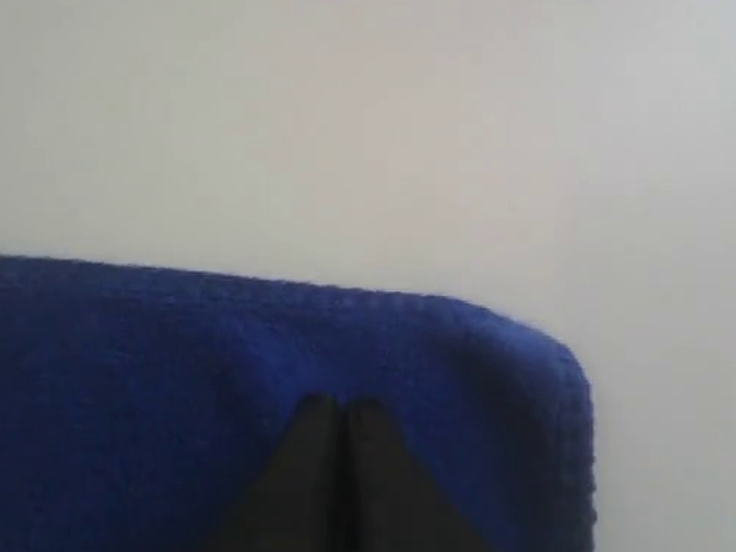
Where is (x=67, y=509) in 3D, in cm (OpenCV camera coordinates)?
(-5.2, 4.1, 12.7)

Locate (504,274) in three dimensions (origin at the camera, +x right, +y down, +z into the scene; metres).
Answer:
(0.026, 0.000, 0.143)

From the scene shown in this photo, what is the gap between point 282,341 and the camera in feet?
0.44

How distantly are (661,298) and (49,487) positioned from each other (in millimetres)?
118

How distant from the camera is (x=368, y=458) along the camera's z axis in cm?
9.4

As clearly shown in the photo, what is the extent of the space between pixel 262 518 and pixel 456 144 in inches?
3.59

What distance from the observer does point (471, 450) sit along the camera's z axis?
0.439 feet

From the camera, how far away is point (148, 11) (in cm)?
14.9

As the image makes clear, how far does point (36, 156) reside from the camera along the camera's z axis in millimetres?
140

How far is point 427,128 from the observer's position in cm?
14.8

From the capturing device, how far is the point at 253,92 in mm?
147

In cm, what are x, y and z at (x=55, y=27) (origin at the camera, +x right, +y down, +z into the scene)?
(-6.4, -5.1, 14.6)

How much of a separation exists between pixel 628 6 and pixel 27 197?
130mm

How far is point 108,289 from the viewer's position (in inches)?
5.29

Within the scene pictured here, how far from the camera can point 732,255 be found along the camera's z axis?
0.486 feet

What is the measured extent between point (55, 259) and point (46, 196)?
0.043ft

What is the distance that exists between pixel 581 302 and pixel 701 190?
1.39 inches

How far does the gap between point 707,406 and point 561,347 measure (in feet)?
0.09
